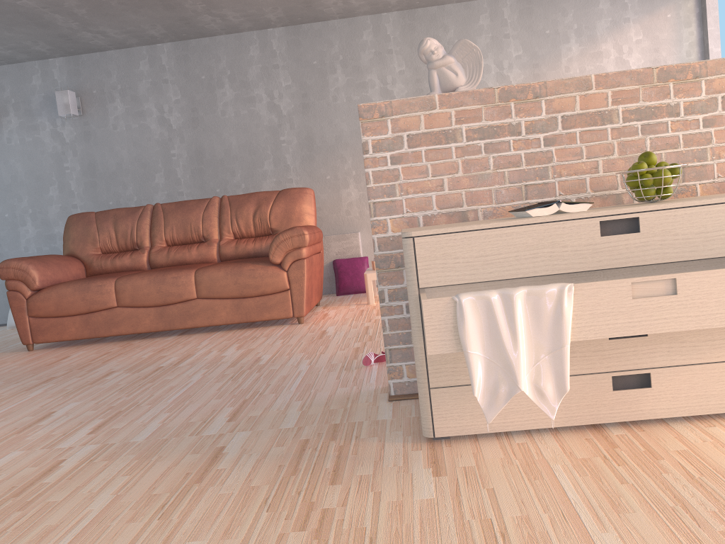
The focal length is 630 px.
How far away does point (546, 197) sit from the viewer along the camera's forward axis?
2.16m

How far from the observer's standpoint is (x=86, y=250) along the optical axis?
16.3 ft

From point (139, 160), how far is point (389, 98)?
243 cm

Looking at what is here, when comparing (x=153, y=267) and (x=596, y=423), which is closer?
(x=596, y=423)

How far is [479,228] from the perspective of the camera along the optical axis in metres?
1.73

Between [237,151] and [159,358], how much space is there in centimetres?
280

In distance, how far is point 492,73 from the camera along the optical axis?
5656mm

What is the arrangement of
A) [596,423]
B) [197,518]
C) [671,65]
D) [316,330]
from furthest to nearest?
[316,330]
[671,65]
[596,423]
[197,518]

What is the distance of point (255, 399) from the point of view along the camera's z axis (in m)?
2.49

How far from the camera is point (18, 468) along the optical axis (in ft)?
6.53

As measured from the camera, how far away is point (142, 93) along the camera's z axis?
5883mm

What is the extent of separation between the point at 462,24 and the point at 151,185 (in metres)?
3.24

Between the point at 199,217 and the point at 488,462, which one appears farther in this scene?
the point at 199,217

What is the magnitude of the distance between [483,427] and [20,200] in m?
5.73

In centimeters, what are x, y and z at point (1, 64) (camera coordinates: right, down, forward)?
(-339, -195, 590)

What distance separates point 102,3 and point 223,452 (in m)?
4.07

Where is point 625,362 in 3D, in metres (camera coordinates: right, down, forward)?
(0.73, 0.25, 1.74)

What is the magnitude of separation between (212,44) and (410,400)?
465cm

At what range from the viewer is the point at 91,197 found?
601 cm

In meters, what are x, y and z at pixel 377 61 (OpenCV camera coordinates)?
(0.14, -1.91, 5.71)

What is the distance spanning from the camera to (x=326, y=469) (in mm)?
1702

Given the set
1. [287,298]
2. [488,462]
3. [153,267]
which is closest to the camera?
[488,462]
